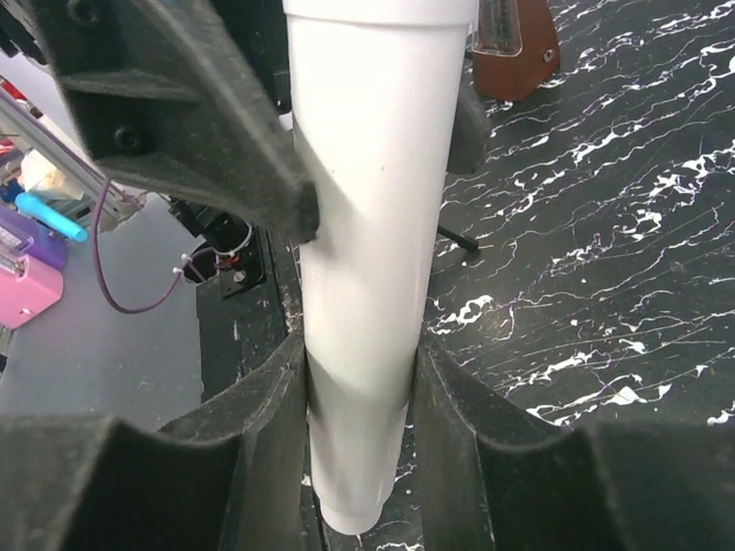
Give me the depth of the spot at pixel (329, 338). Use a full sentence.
The depth of the spot at pixel (329, 338) is 11.3 centimeters.
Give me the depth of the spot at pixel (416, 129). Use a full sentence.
The depth of the spot at pixel (416, 129) is 8.3 centimeters.
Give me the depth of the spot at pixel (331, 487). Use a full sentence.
The depth of the spot at pixel (331, 487) is 14.9 centimeters.
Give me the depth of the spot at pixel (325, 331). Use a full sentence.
The depth of the spot at pixel (325, 331) is 11.2 centimeters.
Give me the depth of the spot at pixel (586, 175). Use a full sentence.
The depth of the spot at pixel (586, 175) is 52.4 centimeters.
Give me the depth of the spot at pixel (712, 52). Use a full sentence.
The depth of the spot at pixel (712, 52) is 56.5 centimeters.
